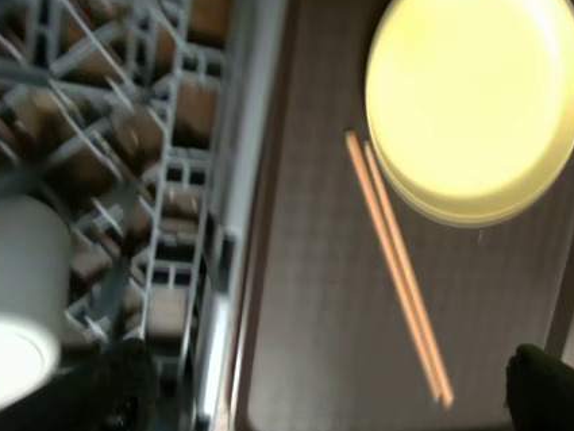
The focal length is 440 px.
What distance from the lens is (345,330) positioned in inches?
13.38

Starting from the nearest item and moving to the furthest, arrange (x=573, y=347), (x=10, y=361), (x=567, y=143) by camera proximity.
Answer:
(x=10, y=361)
(x=567, y=143)
(x=573, y=347)

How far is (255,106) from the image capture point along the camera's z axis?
19.5 cm

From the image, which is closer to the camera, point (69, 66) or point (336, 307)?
point (69, 66)

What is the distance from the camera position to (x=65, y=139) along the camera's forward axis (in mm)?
270

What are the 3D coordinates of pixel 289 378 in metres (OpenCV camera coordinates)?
(0.003, 0.125, 0.339)

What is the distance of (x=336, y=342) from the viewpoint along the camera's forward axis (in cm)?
34.1

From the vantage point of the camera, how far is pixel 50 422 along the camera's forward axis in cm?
6.8

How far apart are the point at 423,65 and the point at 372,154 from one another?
0.241 ft

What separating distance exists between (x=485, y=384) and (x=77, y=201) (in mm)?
361

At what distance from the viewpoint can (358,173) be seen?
1.027ft

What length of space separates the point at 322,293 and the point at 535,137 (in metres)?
0.212

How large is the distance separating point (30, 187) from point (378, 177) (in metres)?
0.216

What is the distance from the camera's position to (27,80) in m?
0.243

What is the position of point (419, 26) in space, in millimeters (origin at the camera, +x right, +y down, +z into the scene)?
(93, -132, 297)

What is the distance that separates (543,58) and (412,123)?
0.400ft

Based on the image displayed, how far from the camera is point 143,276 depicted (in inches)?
11.35

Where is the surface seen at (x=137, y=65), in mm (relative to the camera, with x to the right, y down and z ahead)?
(-84, -85, 256)

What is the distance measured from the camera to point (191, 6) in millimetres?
258

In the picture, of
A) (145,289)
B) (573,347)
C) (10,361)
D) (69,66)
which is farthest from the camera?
(573,347)

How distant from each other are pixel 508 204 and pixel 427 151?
7.9 centimetres

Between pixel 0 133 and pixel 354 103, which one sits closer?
pixel 0 133
